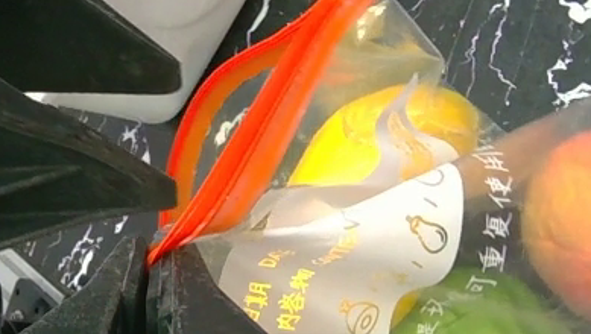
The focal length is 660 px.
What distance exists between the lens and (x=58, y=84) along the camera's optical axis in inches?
10.01

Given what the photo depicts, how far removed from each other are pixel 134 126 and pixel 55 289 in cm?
17.5

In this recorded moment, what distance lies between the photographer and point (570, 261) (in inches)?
11.61

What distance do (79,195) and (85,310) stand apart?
0.380ft

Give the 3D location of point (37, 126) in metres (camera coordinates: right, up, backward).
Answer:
(-0.073, 0.011, -0.178)

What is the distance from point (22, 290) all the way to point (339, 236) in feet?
1.787

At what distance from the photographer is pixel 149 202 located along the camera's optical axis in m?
0.209

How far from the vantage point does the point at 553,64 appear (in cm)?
37.9

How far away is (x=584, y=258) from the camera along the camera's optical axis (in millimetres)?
297

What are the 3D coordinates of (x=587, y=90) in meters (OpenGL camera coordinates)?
(0.147, 0.039, -0.367)

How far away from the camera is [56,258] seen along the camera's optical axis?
0.605 m

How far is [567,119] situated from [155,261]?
11.21 inches

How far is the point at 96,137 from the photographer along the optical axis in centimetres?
19.3

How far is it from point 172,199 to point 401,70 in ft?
0.269

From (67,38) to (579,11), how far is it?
27.3 cm

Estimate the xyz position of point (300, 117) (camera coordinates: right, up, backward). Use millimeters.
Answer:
(0, 12, -158)

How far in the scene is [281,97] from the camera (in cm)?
15.6

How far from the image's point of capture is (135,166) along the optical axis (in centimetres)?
20.2
